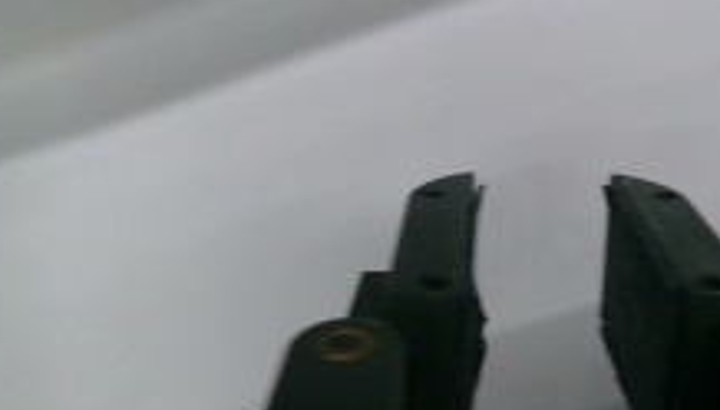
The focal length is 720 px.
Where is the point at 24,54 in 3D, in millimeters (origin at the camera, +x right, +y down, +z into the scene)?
(-78, -35, 188)

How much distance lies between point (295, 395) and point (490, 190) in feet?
0.318

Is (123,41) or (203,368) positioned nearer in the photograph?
(203,368)

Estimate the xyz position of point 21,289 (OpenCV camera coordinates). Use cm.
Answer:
(-7.5, 1.9, 17.7)

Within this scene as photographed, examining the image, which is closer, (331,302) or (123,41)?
(331,302)

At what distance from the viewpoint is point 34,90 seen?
7.51 inches

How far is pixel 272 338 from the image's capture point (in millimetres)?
160

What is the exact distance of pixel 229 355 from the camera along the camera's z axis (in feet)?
0.528

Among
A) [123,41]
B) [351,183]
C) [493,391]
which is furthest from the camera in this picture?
[123,41]

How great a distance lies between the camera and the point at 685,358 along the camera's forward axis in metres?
0.075

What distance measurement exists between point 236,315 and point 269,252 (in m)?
0.015

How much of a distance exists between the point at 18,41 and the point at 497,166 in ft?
0.376

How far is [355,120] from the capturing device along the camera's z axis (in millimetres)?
169

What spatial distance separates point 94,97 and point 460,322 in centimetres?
13.3

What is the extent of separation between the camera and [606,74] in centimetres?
15.8

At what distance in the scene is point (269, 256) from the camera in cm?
16.5

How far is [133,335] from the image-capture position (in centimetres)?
16.7

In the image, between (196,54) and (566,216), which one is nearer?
(566,216)

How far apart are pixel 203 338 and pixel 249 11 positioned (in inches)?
3.09

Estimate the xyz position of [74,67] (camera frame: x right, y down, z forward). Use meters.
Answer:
(-0.067, -0.033, 0.190)

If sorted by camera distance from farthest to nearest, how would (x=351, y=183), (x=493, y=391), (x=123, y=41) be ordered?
(x=123, y=41) > (x=351, y=183) > (x=493, y=391)

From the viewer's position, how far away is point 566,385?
14.2 cm

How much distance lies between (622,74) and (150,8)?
11.2 cm
